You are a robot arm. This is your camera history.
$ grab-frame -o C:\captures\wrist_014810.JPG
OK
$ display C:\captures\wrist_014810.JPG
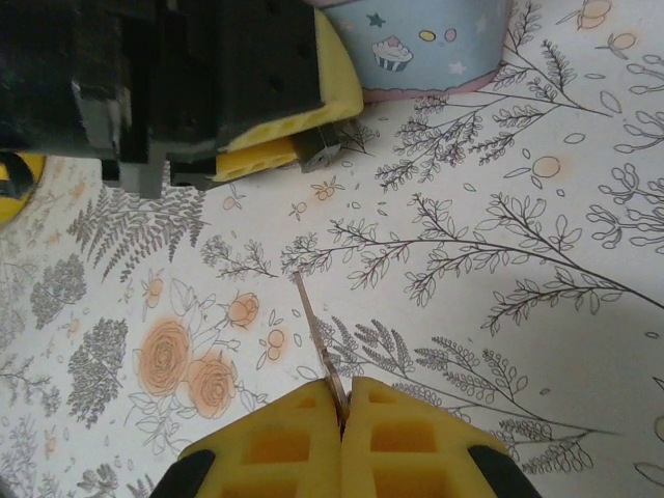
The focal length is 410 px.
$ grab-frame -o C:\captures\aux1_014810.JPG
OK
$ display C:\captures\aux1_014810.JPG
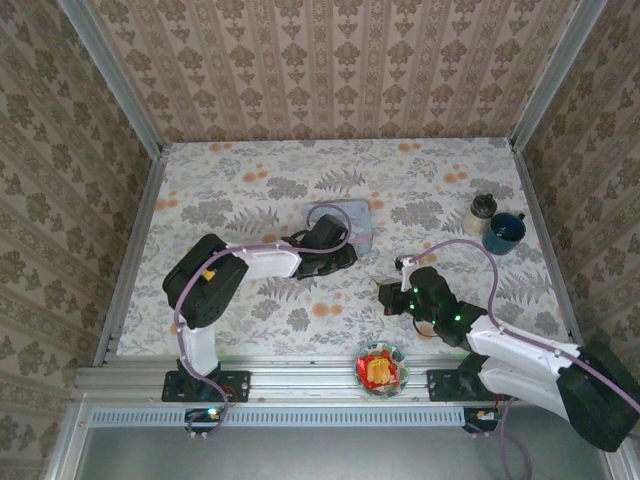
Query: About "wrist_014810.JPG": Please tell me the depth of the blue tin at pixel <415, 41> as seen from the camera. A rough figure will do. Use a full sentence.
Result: In camera coordinates, the blue tin at pixel <415, 41> has a depth of 0.15 metres.
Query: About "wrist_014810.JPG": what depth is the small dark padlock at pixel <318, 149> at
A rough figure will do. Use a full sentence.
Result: The small dark padlock at pixel <318, 149> sits 0.17 metres from the camera.
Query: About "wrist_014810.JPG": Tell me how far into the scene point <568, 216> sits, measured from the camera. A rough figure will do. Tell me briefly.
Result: Looking through the camera, point <568, 216> is about 0.14 metres away.
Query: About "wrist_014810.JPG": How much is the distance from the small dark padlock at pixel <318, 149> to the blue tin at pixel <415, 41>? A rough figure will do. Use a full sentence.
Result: The Euclidean distance from the small dark padlock at pixel <318, 149> to the blue tin at pixel <415, 41> measures 0.06 metres.
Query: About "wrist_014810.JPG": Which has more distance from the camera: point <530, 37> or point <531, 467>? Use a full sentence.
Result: When point <531, 467> and point <530, 37> are compared by camera distance, the farther is point <530, 37>.
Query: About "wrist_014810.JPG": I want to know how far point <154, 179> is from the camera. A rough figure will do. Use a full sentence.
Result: From where the picture was taken, point <154, 179> is about 0.15 metres away.
